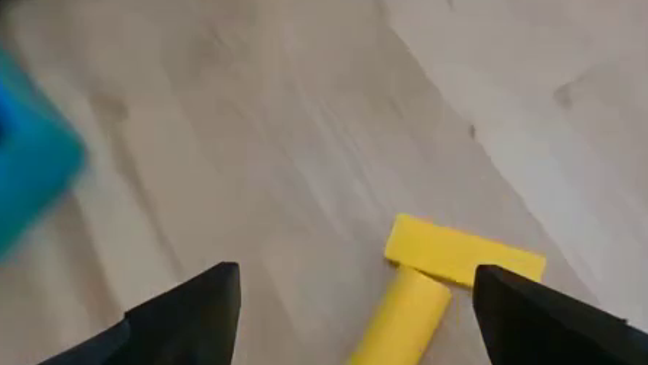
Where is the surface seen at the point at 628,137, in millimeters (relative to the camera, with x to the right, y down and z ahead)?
(160, -24, 247)

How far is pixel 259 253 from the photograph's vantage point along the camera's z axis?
0.914 ft

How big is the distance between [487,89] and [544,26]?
0.050 metres

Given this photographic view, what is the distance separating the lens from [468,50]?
0.282 meters

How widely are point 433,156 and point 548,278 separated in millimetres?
88

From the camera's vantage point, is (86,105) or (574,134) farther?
(86,105)

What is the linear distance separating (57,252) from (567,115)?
1.084 ft

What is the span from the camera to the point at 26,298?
1.020 ft

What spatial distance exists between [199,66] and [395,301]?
0.209 meters

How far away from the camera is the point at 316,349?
0.838 ft

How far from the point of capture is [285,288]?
0.882 feet

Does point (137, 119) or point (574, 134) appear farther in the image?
point (137, 119)

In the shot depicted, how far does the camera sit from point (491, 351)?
9.8 centimetres

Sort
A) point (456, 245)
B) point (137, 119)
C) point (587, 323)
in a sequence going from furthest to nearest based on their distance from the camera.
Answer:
point (137, 119)
point (456, 245)
point (587, 323)

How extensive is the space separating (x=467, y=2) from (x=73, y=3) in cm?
30.2

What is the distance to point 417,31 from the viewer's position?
0.293m

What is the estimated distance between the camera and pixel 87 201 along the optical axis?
1.048 ft

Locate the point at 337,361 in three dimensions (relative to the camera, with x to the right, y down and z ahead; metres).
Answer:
(0.007, 0.097, 0.251)

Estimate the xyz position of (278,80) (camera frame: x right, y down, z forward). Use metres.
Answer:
(-0.030, -0.066, 0.308)

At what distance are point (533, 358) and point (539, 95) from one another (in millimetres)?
215

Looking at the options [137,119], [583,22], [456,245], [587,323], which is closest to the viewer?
[587,323]

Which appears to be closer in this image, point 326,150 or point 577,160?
point 577,160

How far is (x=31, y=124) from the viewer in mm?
278
